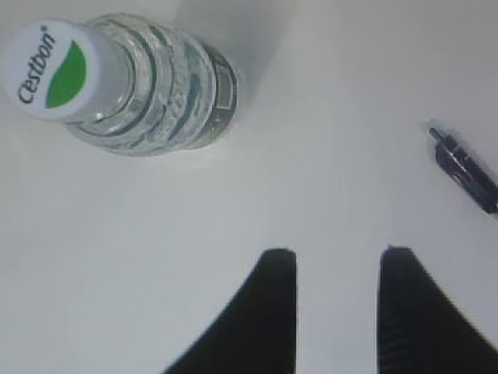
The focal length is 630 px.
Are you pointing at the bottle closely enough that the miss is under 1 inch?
No
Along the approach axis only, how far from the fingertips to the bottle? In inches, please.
5
